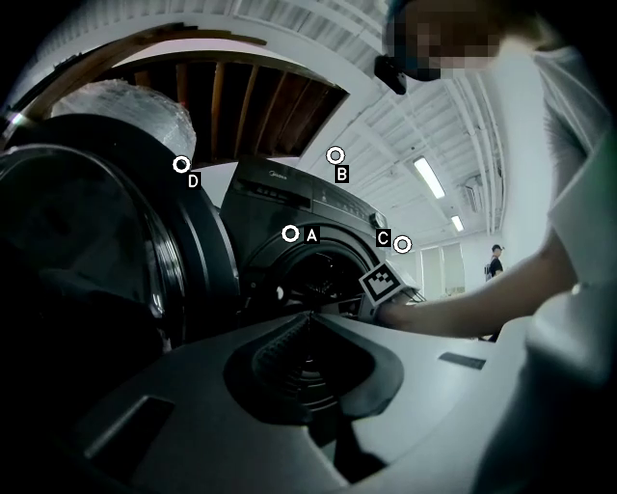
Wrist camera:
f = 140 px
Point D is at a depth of 6 inches.
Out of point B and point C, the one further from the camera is point C.
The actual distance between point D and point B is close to 99 inches.
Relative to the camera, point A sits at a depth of 13 inches.
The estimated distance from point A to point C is 262 inches.
